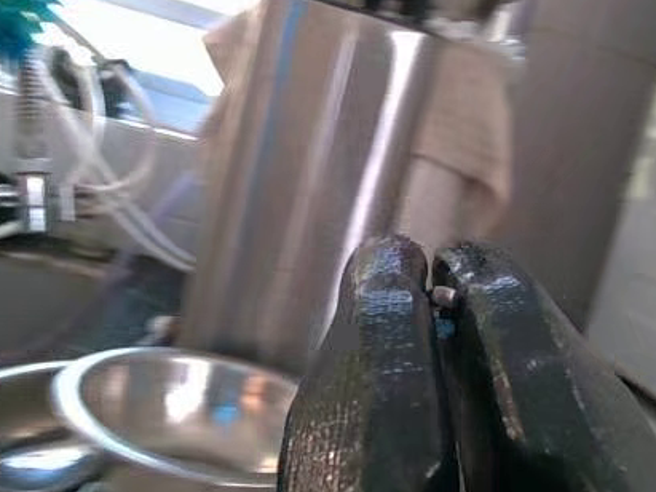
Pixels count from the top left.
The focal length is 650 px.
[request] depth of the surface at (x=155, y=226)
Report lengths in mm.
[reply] 589 millimetres.
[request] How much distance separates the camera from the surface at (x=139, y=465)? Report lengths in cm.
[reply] 23.3 centimetres.
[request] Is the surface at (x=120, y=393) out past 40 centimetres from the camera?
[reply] No.
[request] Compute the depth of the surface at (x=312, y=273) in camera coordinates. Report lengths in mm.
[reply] 350 millimetres.
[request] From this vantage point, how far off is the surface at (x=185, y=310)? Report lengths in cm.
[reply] 36.0 centimetres.
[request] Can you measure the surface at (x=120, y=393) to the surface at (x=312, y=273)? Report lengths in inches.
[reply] 4.7 inches.
